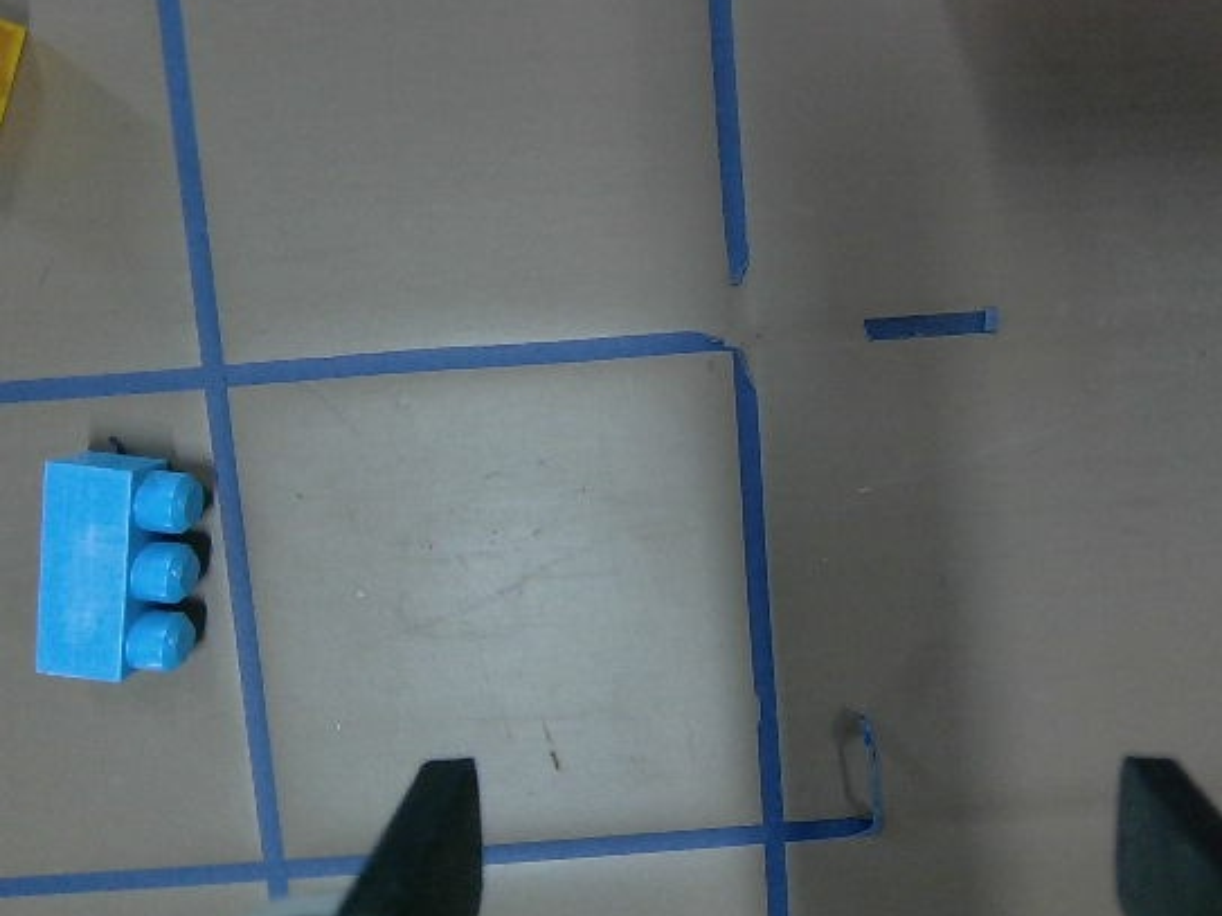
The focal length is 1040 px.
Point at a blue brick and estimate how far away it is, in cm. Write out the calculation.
Location: (113, 563)
Edges: (114, 681), (124, 456)
Span in the image = √((124 - 114)² + (681 - 456)²) = 225 px
Actual span ≈ 9.9 cm
Depth = focal length · actual span / span in the image = 1040 · 9.9 / 225 = 45.8 cm
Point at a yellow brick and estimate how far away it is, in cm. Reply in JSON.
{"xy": [12, 34], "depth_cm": 44.6}
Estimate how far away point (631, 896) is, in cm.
50.5
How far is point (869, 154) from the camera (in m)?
0.468
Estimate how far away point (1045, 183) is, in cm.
47.1
